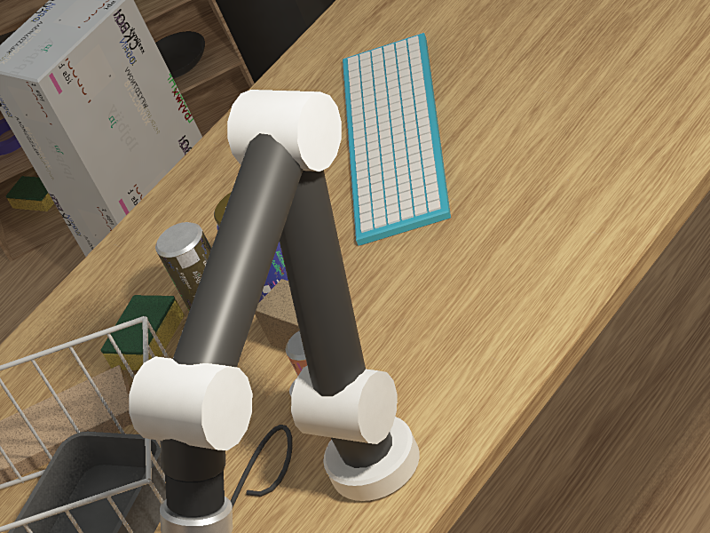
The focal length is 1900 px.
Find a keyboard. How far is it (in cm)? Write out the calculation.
Position in the image: (394, 140)
Edge pixels: (349, 145), (439, 132)
Size in the image = sqrt((439 - 349)^2 + (145 - 132)^2) = 91 px
Actual size: about 13.4 cm
Distance from the camera = focal length * actual size / size in the image = 1900 * 13.4 / 91 = 279.8 cm
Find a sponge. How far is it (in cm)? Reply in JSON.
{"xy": [130, 338], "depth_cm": 249.9}
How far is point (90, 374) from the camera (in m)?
2.534
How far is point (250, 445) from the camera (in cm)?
232.5
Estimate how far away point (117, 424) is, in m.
2.372
